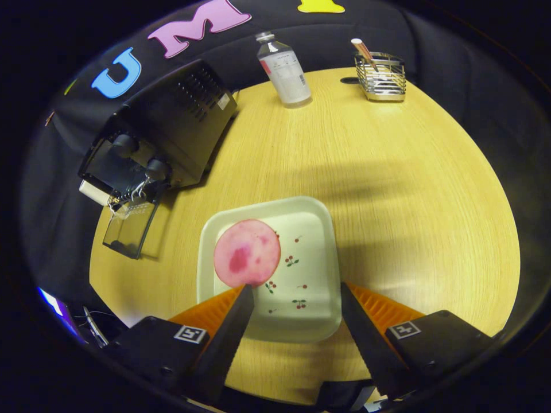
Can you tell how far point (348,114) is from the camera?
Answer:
Around 0.258 meters
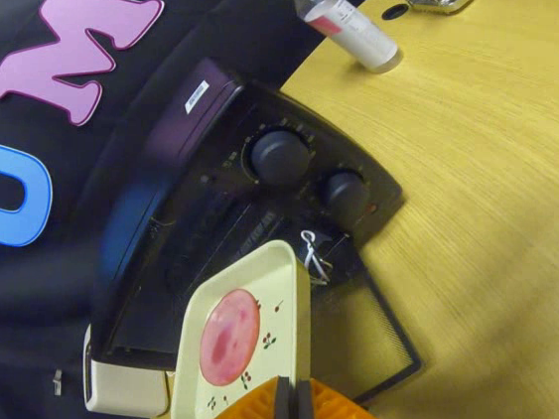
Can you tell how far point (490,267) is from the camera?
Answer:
Around 0.206 meters
